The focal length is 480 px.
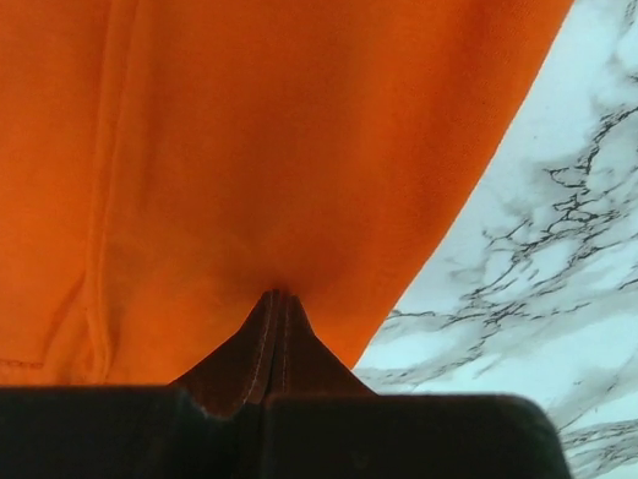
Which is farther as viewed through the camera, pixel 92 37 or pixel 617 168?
pixel 617 168

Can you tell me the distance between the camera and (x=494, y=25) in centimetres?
10.6

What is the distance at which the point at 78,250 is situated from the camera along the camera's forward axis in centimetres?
13.8

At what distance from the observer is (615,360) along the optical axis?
185 mm

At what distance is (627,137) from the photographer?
12.5cm

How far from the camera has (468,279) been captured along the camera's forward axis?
15.6cm

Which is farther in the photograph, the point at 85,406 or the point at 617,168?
the point at 617,168

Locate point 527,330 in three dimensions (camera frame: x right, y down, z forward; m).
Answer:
(0.074, 0.032, 0.173)

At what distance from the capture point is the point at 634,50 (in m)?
0.111

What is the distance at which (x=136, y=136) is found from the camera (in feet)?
0.390

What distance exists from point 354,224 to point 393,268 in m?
0.021

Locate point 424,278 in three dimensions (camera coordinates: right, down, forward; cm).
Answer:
(3.4, 1.3, 15.6)

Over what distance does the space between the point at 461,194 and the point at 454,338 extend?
0.213 feet

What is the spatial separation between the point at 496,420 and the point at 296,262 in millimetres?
110

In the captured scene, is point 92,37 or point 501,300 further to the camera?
point 501,300

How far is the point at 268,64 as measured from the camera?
11.0 cm

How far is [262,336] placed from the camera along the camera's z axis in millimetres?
105

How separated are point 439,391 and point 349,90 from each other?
13.9cm

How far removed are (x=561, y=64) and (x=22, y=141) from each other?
0.438 feet

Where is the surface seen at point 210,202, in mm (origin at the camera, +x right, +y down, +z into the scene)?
(-29, -10, 128)

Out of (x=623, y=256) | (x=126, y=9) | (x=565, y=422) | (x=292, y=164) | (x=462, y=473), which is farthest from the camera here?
(x=565, y=422)

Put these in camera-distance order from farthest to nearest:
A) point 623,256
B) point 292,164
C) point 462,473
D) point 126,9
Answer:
point 623,256 > point 292,164 > point 126,9 > point 462,473

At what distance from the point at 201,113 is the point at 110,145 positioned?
1.02 inches
